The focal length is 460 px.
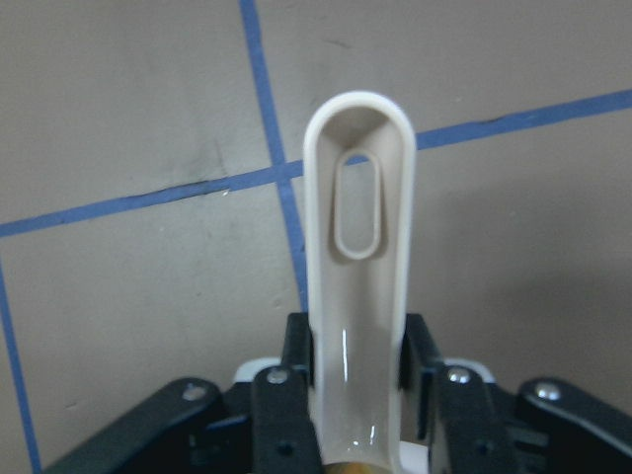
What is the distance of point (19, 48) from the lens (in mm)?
328

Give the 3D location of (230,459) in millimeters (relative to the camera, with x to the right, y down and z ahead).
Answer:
(-20, 51, 104)

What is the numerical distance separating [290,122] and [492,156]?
11.9 cm

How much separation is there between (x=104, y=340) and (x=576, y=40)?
0.345 metres

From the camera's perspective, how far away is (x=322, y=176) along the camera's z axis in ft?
0.472

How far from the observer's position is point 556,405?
3.85 inches

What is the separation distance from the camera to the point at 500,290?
256mm

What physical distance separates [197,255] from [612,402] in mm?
256

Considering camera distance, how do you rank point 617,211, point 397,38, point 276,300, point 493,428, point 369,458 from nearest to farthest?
point 493,428 → point 369,458 → point 617,211 → point 397,38 → point 276,300

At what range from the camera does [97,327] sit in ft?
1.048

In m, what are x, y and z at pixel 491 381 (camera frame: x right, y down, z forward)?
(0.041, 0.035, 0.110)

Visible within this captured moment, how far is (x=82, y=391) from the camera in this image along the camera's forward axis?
324mm

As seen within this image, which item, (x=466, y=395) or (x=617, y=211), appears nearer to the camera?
(x=466, y=395)

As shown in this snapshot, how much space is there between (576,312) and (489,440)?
0.647 feet

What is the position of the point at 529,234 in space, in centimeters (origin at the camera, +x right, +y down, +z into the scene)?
(11.5, -0.1, 25.2)

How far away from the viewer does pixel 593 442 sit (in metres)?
0.091

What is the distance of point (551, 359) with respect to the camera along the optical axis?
0.824 feet

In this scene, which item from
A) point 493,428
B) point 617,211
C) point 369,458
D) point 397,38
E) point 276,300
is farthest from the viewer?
point 276,300

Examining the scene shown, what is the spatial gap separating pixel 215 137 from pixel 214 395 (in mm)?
220

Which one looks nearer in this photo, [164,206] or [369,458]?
[369,458]

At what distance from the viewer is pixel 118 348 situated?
0.316 m

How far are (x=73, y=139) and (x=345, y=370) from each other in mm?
265

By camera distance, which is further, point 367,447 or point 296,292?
point 296,292
